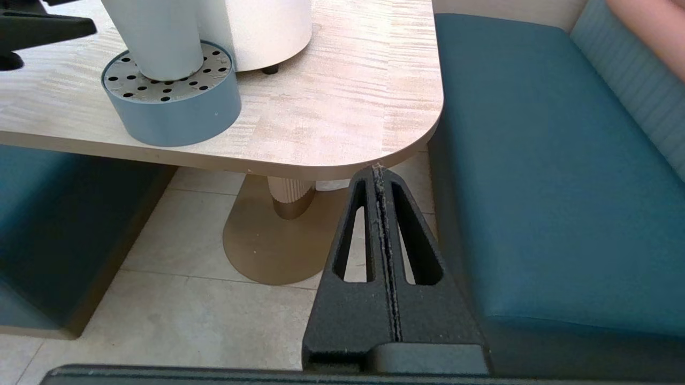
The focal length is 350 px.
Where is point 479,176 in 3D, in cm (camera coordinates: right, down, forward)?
(28.0, -3.5, 72.3)

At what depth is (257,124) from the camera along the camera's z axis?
345mm

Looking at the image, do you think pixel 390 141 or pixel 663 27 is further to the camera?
pixel 663 27

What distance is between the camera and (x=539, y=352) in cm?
61.7

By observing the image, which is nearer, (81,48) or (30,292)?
(81,48)

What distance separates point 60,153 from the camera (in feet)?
2.498

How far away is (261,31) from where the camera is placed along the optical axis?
1.230 ft

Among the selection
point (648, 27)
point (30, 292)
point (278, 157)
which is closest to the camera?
point (278, 157)

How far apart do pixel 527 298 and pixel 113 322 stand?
974mm

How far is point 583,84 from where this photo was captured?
0.950 meters

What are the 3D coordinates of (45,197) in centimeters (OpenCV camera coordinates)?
(-61.6, 0.7, 71.1)

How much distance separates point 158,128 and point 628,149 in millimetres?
938

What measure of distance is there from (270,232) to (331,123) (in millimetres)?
797

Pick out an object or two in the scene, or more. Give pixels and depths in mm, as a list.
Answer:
- grey-blue cup (155, 37): 293 mm

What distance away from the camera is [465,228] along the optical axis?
68.4cm

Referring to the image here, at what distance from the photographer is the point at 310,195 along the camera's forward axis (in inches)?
44.42

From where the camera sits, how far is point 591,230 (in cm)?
63.6

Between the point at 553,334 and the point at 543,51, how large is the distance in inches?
34.77
